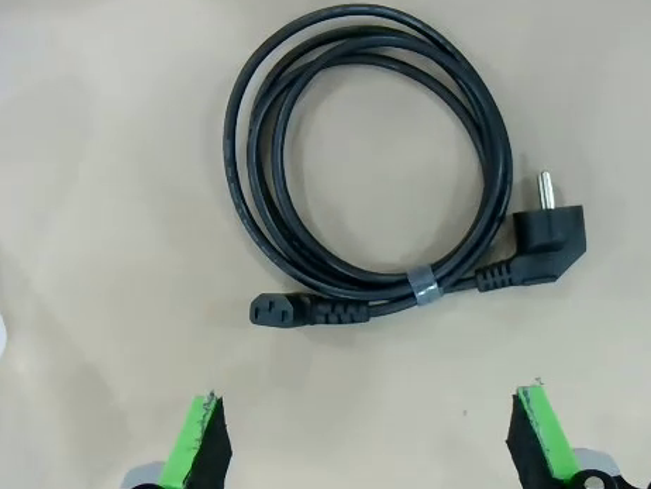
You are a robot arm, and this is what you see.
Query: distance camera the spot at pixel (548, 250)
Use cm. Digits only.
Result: 23.5
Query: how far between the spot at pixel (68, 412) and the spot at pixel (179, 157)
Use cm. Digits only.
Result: 18.4
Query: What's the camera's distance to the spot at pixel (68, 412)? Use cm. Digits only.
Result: 29.9
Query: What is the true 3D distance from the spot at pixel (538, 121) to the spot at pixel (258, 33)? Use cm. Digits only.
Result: 16.4
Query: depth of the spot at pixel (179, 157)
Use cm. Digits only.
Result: 28.0
